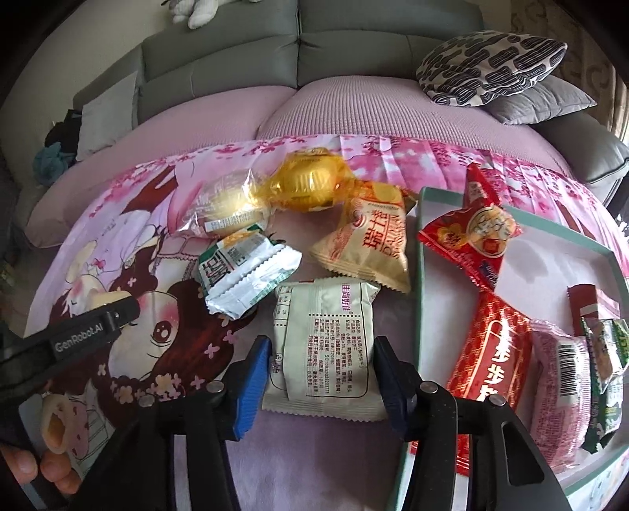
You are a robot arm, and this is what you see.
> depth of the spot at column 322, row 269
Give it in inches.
~6.6 in
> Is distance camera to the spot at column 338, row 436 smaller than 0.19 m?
Yes
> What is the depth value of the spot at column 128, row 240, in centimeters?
~20.2 cm
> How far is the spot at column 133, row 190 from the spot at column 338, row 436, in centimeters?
~39.4 cm
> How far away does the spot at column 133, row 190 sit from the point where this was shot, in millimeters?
~266 mm
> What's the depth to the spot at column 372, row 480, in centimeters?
~9.3 cm
